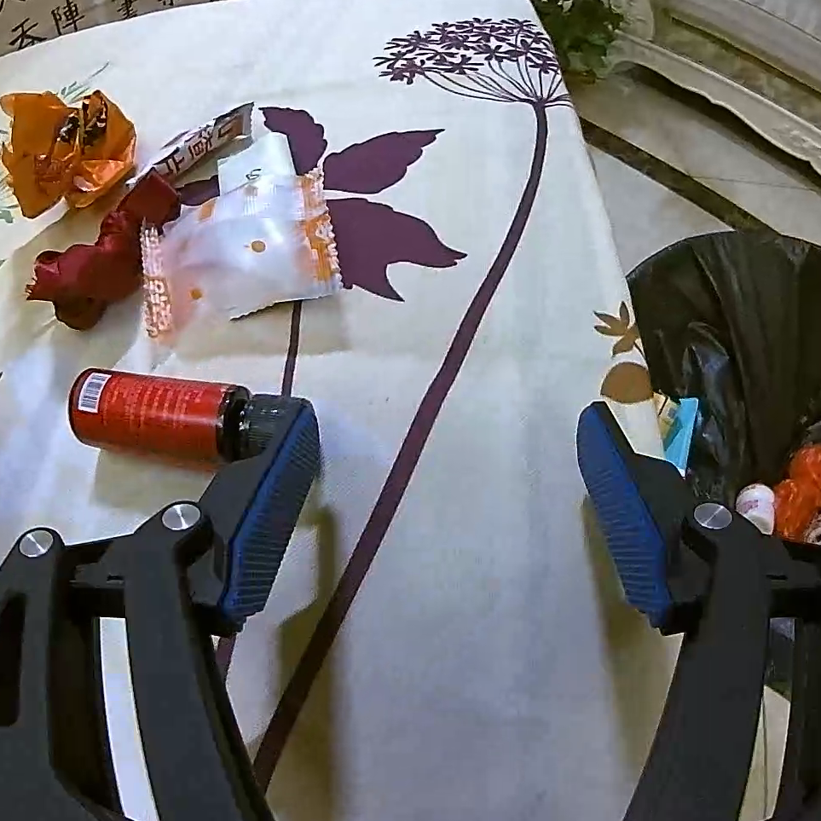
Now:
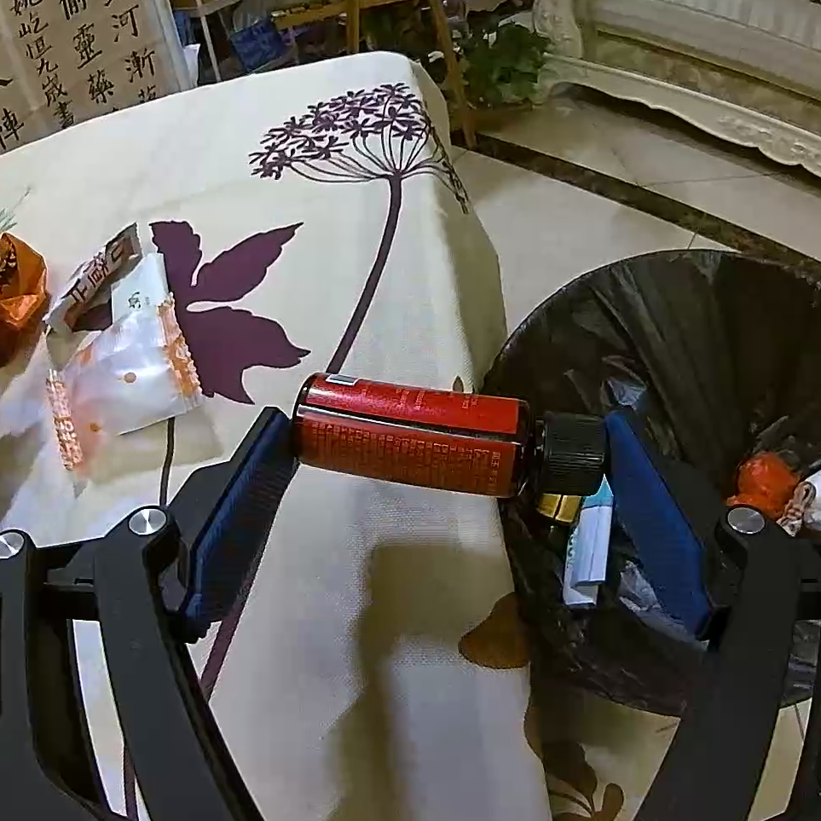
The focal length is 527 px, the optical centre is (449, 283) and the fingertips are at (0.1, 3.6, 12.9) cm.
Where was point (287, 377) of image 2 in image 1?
[441, 278]
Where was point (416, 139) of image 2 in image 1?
[552, 74]
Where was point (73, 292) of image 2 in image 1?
[168, 161]
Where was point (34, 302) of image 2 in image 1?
[120, 169]
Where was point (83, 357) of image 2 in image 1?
[202, 213]
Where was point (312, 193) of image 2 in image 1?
[450, 104]
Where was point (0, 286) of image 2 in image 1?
[83, 145]
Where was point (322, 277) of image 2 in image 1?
[470, 184]
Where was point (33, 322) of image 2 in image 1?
[115, 190]
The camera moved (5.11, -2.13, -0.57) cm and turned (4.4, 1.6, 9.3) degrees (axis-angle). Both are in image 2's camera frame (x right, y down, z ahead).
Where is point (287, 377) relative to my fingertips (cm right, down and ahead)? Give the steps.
Same point in image 1: (441, 278)
Lens distortion: small
Without the rotation = (441, 278) rotated by (-4.4, -1.6, -9.3) degrees = (429, 321)
Shift in x = 429 − 287 = 142 px
Pixels from centre = 429 − 449 = -20 px
Depth = (focal length × move right − pixels from centre × move ahead) ÷ shift = (527 × 5.11 − (-20) × (-0.57)) ÷ 142 = (2692.97 − 11.4) ÷ 142 = 2681.57 ÷ 142 = 18.9 cm
Right of the camera ≈ -6.1 cm
Down from the camera ≈ 3.5 cm
From the fingertips = (right, down, depth) − fingertips = (-6.1, 3.5, 18.9) − (0.1, 3.6, 12.9) = (-6.2, -0.1, 6.0) cm
Between the fingers? no
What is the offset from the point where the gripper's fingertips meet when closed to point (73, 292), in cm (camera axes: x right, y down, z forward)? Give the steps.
Same point in image 1: (168, 161)
Lens distortion: too large to triangulate
Estimated depth ≈ 20.2 cm
Right of the camera ≈ -17.7 cm
Down from the camera ≈ 0.5 cm
From the fingertips = (right, down, depth) − fingertips = (-17.7, 0.5, 20.2) − (0.1, 3.6, 12.9) = (-17.8, -3.1, 7.3) cm
Between the fingers? no
